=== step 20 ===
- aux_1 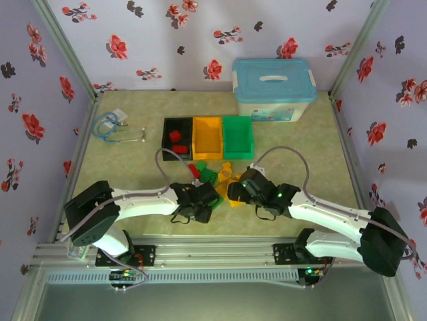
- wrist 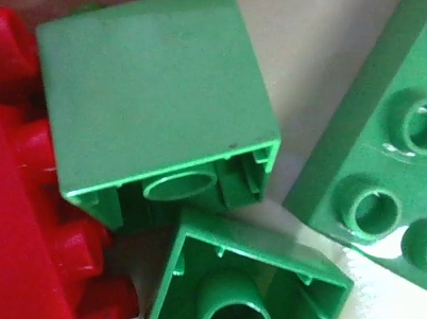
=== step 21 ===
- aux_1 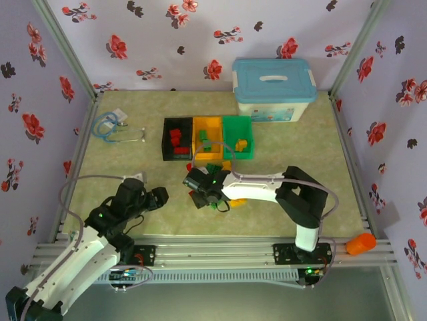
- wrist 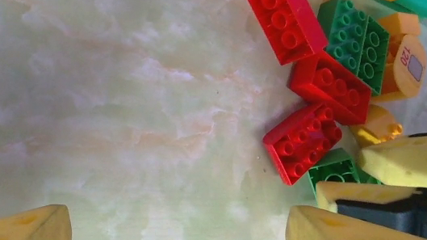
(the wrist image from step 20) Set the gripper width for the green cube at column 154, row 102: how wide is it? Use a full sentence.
The width across the green cube at column 154, row 102 works out to 3.1 centimetres.
